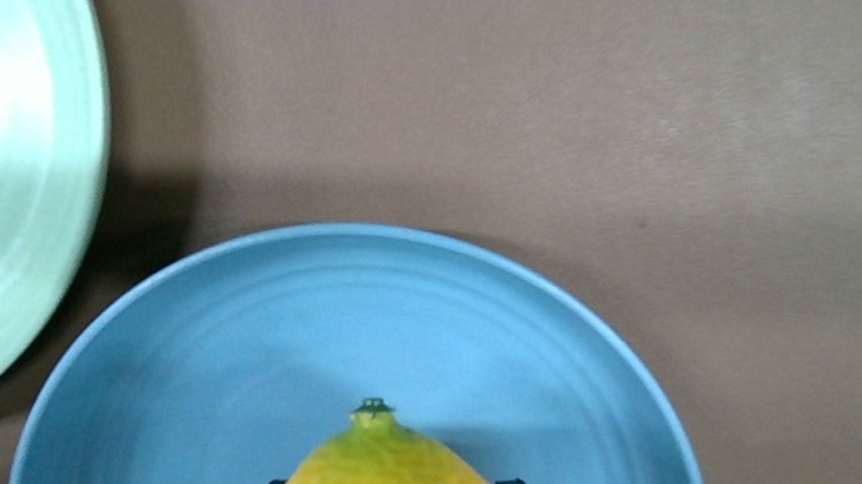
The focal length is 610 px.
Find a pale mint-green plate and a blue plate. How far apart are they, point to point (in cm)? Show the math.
Pale mint-green plate: pixel (19, 100), depth ≈ 16.8 cm
Blue plate: pixel (191, 398), depth ≈ 18.2 cm
Offset in the image plane ≈ 9.6 cm
Depth offset = 18.2 - 16.8 = 1.4 cm
Straight-line distance = sqrt(offset in the image plane^2 + depth offset^2) = sqrt(9.6^2 + 1.4^2) = 9.7 cm
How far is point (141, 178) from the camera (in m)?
0.180
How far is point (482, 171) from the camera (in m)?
0.178
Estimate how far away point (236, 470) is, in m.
0.187
